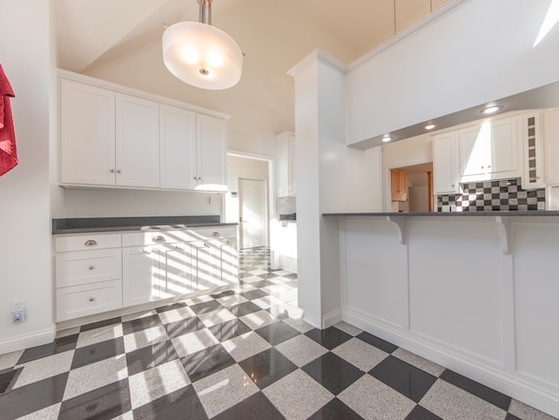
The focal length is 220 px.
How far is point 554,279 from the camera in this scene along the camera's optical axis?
3.55 feet

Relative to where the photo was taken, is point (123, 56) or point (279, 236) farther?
point (279, 236)

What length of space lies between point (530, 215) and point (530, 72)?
734 mm

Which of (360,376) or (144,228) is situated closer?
(360,376)

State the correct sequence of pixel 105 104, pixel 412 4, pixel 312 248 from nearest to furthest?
1. pixel 312 248
2. pixel 105 104
3. pixel 412 4

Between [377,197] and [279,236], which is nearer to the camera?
[377,197]

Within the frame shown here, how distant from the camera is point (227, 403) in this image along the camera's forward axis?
116cm

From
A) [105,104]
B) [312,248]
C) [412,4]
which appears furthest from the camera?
[412,4]

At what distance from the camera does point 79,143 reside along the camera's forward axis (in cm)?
223

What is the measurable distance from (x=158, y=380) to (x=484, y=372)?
6.24ft

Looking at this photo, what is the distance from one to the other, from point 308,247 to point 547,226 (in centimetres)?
144

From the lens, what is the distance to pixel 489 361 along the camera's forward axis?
1256 millimetres

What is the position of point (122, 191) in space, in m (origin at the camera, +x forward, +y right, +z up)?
(2.77, -1.93, 0.23)

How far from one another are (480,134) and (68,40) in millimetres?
4761

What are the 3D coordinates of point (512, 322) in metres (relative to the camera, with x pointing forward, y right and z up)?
(1.19, 1.25, -0.60)

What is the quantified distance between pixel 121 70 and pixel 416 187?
6.60m

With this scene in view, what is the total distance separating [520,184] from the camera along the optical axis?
8.75ft

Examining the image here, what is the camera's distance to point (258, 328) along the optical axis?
194 cm

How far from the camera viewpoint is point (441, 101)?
1.44m

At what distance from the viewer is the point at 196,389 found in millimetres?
1268

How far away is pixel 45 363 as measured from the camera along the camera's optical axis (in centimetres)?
151

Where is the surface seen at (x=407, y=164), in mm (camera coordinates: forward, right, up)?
(3492, 2017, 713)

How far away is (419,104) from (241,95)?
2.92 metres
